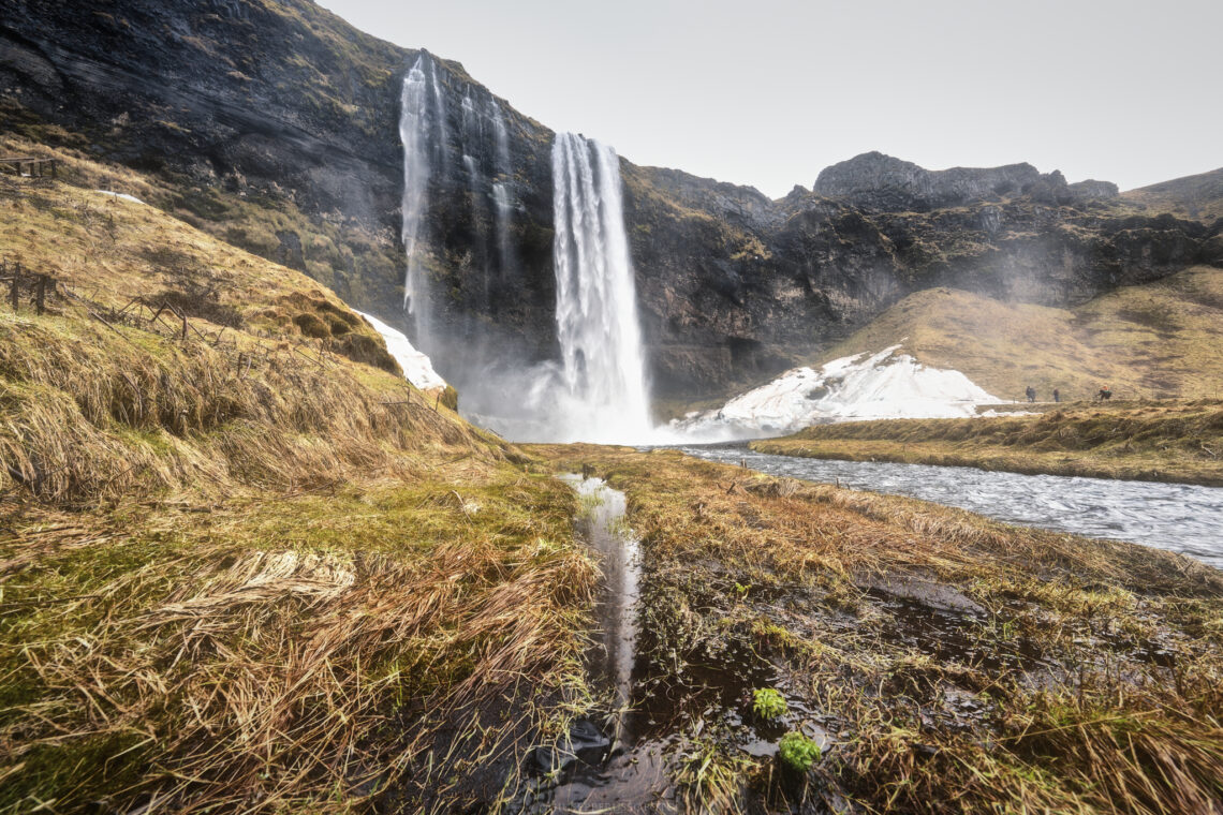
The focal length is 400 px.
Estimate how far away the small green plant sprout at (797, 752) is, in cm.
213.9
